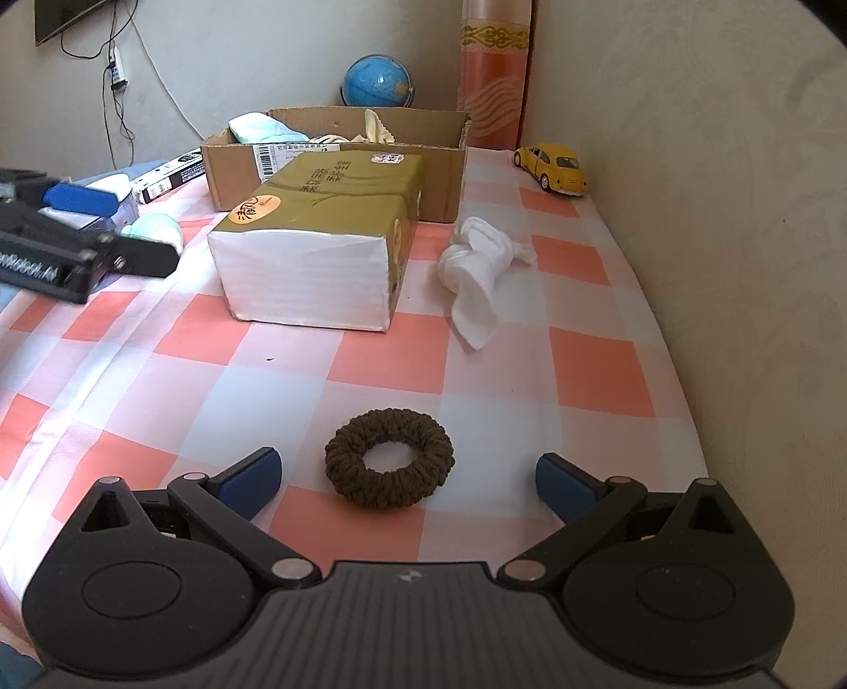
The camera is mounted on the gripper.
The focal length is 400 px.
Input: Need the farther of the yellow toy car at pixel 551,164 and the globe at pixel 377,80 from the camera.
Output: the globe
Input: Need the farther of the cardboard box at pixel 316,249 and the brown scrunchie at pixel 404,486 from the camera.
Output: the cardboard box
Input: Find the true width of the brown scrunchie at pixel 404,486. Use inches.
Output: 1.9 in
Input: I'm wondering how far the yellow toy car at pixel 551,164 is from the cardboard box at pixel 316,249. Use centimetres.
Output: 30.6 cm
